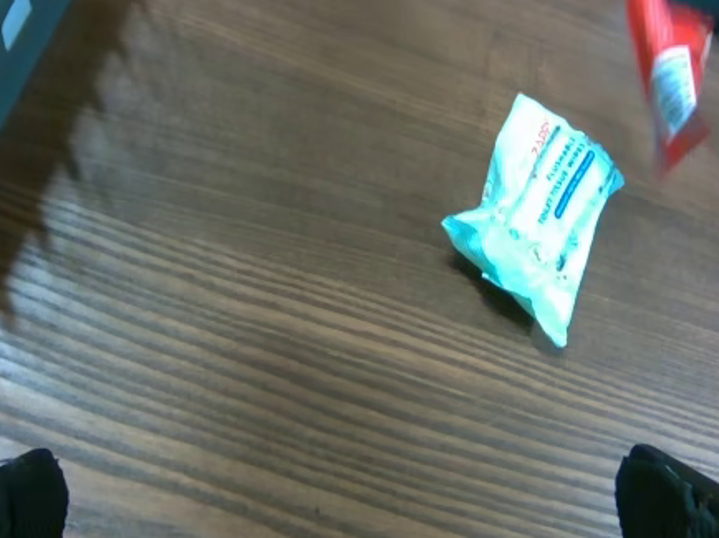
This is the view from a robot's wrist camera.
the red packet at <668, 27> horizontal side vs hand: right
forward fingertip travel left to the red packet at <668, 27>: 0.183 meters
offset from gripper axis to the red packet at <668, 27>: right: 0.139 meters, up: 0.072 meters
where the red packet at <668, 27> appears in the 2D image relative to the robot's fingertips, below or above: above
